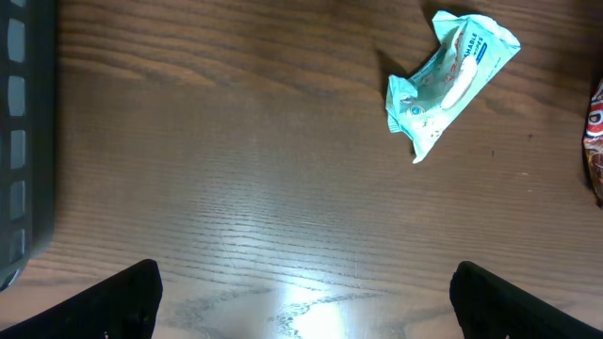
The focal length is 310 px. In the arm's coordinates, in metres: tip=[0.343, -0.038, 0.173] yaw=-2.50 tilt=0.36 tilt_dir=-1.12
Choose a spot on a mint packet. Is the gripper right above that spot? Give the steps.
Mint packet: at (428, 99)
Spot straight below the gripper: (288, 186)
Error right in the picture ≈ 0.108 m
Error up in the picture ≈ 0.076 m
Picture right, in the arm's axes = (cos(yaw), sin(yaw)) = (cos(-2.50), sin(-2.50)) = (-0.801, -0.598)
Picture up, in the arm's axes = (-sin(yaw), cos(yaw)) = (0.598, -0.801)
Move = error right × picture right + error up × picture up = 0.108 × (-0.801, -0.598) + 0.076 × (0.598, -0.801) = (-0.041, -0.125) m
Goal = tip + move = (0.343, -0.038) + (-0.041, -0.125) = (0.302, -0.163) m
Length of the move = √((-0.041)² + (-0.125)²) = 0.132 m
Lined up (within 0.02 m)? 0.132 ≥ 0.02, so no
